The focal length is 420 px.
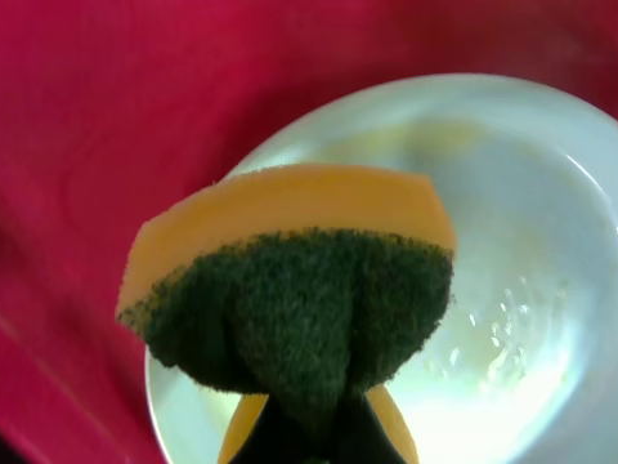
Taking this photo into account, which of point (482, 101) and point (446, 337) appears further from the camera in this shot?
point (446, 337)

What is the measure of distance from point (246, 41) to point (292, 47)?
14 millimetres

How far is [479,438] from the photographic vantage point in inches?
6.55

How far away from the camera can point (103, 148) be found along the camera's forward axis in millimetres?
129

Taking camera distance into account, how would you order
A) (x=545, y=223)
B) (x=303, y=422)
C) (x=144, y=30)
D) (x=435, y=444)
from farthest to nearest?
(x=435, y=444), (x=545, y=223), (x=144, y=30), (x=303, y=422)

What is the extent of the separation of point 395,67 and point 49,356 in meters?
0.150

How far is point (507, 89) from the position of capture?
12.3 cm

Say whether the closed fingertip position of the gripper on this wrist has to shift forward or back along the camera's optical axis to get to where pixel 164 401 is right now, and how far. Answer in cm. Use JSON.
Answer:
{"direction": "forward", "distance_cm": 4.4}

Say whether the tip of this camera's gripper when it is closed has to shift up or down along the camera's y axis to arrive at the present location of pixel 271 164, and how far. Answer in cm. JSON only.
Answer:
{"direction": "up", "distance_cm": 5.4}

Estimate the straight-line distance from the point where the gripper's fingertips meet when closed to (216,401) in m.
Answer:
0.068

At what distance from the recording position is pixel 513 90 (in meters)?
0.123

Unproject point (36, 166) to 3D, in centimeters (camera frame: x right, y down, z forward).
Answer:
(-8.3, -2.0, 12.8)

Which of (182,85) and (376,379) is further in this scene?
(182,85)

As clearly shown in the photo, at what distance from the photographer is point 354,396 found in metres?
0.073

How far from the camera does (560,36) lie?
0.130 meters

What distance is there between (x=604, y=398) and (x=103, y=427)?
193 mm

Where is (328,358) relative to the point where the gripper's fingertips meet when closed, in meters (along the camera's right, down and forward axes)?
(0.001, -0.013, -0.026)

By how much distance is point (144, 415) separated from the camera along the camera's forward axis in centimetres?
15.5

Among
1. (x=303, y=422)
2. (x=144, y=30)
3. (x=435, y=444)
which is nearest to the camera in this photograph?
(x=303, y=422)

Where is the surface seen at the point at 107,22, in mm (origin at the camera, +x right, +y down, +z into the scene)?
(-57, -59, 119)

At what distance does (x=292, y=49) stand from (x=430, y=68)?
0.142 ft

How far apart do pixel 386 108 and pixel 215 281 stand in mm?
83

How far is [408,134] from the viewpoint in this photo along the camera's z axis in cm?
13.0

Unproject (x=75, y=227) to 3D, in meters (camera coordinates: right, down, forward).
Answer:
(-0.074, -0.001, 0.134)

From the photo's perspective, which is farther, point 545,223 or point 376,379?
point 545,223

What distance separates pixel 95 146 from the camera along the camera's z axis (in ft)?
0.421

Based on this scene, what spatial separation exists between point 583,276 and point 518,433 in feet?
0.231
